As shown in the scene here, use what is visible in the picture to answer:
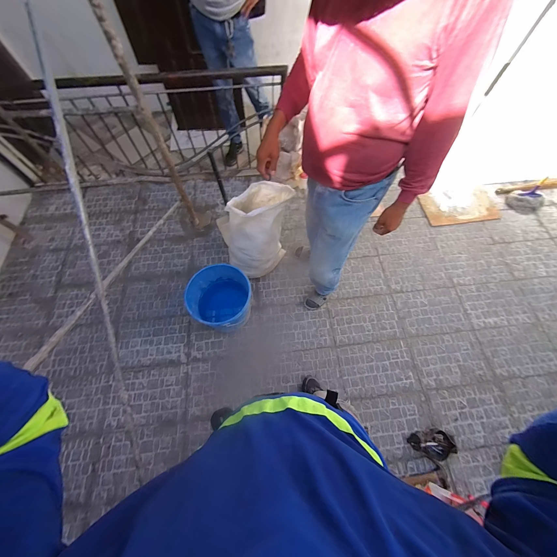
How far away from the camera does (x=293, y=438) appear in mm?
292

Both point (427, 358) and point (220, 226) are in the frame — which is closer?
point (427, 358)

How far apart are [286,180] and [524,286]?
1.879 meters

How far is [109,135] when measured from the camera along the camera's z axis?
210.7 centimetres

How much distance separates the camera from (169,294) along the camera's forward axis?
1665 millimetres

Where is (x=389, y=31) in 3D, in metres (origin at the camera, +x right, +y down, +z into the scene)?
(0.216, -0.482, 0.465)

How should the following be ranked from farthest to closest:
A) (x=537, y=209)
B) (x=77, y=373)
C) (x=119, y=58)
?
1. (x=537, y=209)
2. (x=77, y=373)
3. (x=119, y=58)

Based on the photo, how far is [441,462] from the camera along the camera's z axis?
1236 mm

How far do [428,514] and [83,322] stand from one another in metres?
1.952

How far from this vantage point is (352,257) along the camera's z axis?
1824 mm

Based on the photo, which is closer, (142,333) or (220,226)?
(142,333)

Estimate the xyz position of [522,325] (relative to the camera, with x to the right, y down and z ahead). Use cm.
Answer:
(162.3, 31.5, 158.5)

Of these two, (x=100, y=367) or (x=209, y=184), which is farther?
(x=209, y=184)

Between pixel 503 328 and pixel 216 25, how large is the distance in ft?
8.494

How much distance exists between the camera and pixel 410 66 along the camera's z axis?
19.29 inches

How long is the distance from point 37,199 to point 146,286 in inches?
52.79

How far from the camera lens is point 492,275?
175.9cm

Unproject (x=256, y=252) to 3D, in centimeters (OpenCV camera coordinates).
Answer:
(-13.0, -15.5, 142.8)

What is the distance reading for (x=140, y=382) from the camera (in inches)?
56.04

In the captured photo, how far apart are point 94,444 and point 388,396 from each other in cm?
165.0

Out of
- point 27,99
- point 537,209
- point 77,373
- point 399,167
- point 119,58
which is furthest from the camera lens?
point 537,209

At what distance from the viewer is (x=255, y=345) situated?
5.062 feet

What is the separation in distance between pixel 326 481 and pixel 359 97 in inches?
28.40
